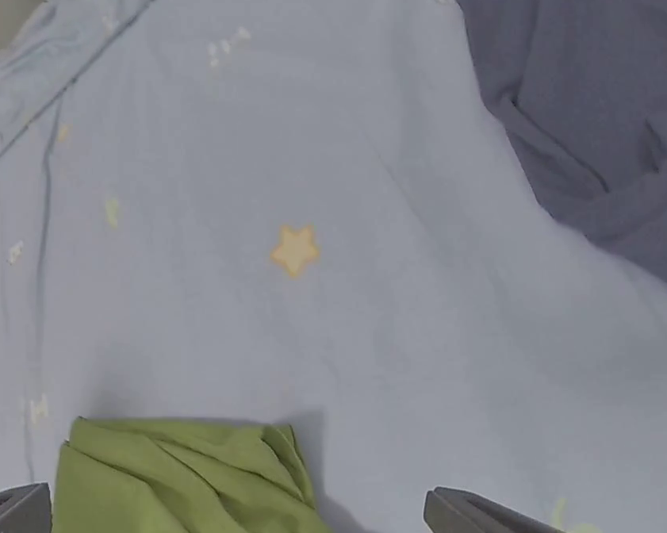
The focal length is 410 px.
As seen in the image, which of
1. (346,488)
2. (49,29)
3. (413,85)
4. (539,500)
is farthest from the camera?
(49,29)

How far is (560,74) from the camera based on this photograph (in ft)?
0.74

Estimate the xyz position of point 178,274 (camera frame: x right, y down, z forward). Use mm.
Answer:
(-123, 5, 314)

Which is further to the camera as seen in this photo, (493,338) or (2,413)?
(2,413)

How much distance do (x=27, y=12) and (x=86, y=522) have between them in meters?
1.66

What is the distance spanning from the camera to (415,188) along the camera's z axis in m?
0.25

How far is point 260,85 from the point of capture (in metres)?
0.34

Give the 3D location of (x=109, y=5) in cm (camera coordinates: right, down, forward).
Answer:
(-30.9, -40.0, 49.5)

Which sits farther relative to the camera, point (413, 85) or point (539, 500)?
point (413, 85)

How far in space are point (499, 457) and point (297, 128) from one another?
0.25 meters

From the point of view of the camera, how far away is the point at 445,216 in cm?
24.1

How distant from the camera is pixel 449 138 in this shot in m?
0.25

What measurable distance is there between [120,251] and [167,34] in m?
0.29

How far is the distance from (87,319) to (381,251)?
28.8cm

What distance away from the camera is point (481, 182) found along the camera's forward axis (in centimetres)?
23.8

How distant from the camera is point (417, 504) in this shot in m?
0.20

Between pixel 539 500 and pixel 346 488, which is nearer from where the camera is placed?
pixel 539 500

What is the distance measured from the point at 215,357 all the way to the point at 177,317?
5.2 cm

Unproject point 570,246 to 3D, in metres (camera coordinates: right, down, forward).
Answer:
(0.124, -0.011, 0.208)

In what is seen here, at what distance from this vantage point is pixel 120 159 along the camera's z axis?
0.40m

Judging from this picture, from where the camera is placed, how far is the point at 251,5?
38.3cm

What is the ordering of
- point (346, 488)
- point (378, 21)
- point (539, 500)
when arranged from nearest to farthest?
point (539, 500) → point (346, 488) → point (378, 21)

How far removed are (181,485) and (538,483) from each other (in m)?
0.21
